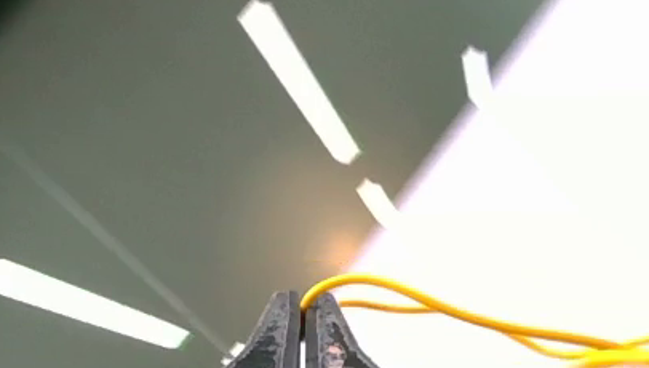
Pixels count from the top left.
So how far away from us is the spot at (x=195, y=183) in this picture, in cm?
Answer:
105.5
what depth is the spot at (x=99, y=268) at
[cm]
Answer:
103.8
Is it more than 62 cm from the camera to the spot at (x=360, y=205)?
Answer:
yep
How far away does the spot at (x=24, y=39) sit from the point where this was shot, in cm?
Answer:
121.7
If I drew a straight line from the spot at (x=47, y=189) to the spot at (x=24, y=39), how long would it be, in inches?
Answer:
11.7
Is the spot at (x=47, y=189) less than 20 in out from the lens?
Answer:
nope
